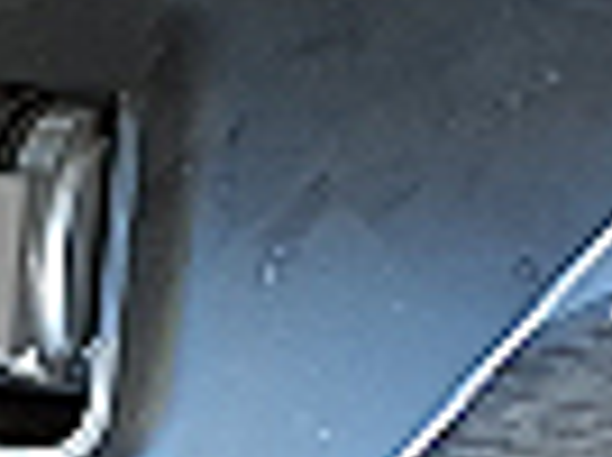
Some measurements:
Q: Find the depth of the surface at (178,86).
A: Around 38.7cm.
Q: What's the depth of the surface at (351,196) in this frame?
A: Somewhere near 38.5cm.
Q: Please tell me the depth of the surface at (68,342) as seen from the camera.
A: About 33.2cm from the camera.
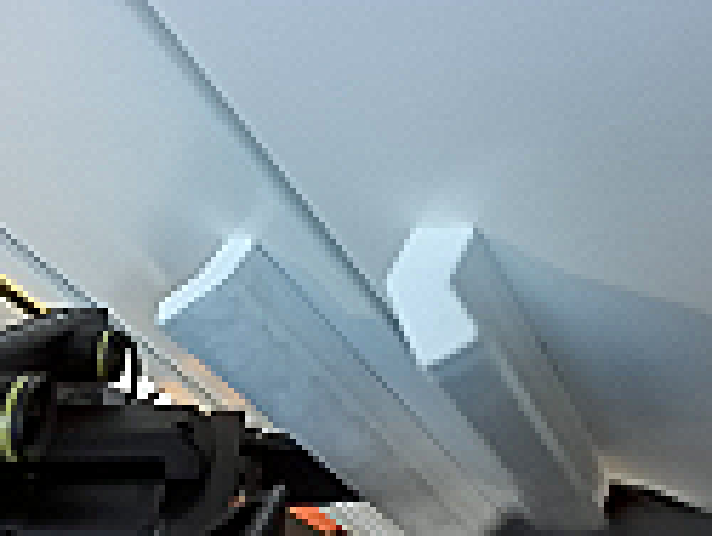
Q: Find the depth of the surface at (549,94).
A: Around 6.5cm.
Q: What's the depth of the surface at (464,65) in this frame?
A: Somewhere near 6.7cm.
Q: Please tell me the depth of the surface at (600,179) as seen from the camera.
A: About 7.0cm from the camera.
